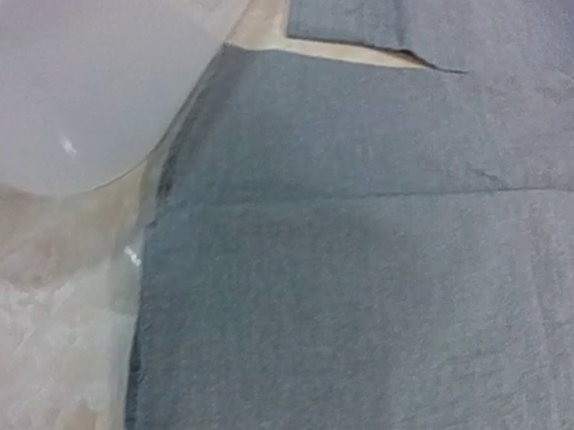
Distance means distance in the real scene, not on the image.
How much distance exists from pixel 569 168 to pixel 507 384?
0.15 meters

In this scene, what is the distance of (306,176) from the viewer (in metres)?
0.23

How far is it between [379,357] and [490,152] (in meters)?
0.14

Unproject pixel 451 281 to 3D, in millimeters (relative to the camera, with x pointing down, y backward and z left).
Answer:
(32, -210, -82)

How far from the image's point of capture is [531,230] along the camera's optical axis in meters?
0.23

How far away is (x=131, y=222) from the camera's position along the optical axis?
21.5cm

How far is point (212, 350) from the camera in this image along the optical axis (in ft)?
0.63

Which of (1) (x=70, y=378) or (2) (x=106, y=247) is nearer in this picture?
(1) (x=70, y=378)

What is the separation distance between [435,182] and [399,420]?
4.93 inches

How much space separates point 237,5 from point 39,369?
25.4 centimetres

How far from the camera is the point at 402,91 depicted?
26.3 centimetres

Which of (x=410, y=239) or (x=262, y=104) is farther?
(x=262, y=104)

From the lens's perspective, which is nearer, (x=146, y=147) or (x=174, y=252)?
(x=174, y=252)

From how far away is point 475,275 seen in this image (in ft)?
0.70

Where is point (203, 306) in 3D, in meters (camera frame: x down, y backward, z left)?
(0.042, -0.199, 0.038)

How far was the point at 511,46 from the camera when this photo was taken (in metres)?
0.29

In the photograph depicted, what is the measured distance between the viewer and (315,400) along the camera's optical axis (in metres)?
0.18
